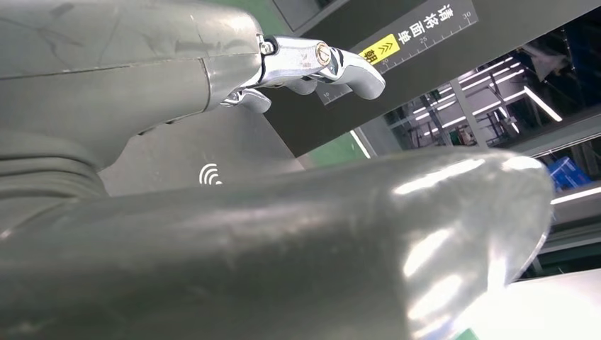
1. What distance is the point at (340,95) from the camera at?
Roughly 423 mm.
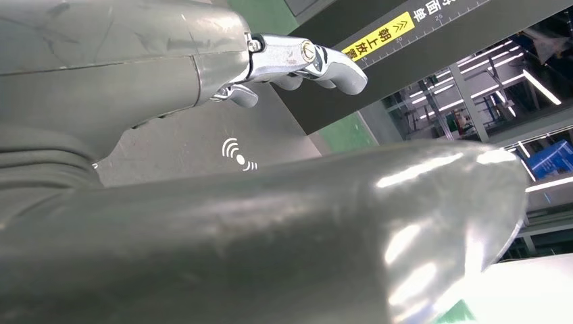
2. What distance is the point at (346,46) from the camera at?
Roughly 397 mm.
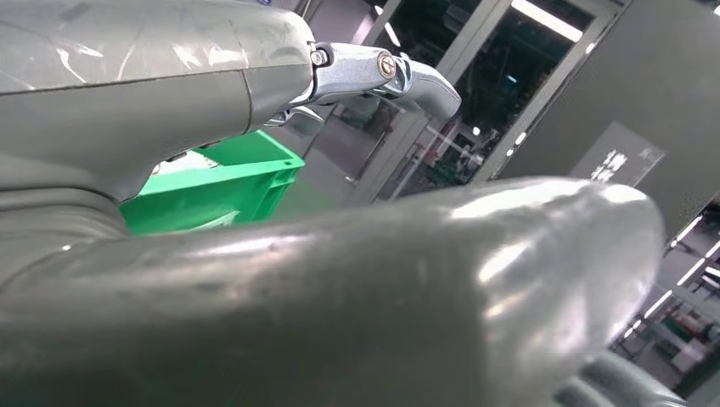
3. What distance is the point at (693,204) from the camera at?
Roughly 305 mm.
